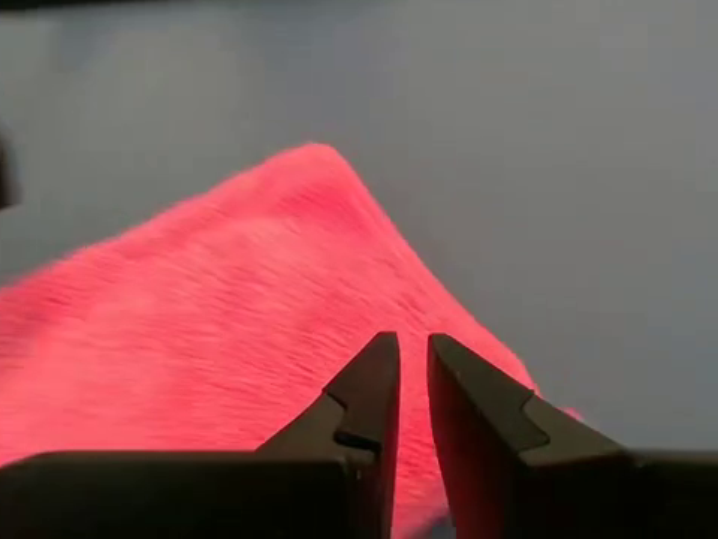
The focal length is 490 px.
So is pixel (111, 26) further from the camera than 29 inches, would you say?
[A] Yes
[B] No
[B]
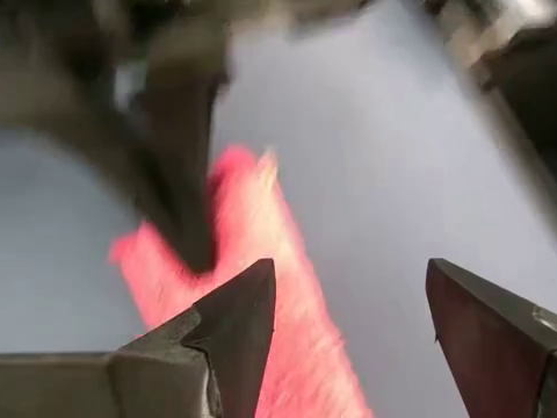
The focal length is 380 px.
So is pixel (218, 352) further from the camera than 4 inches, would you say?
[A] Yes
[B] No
[B]
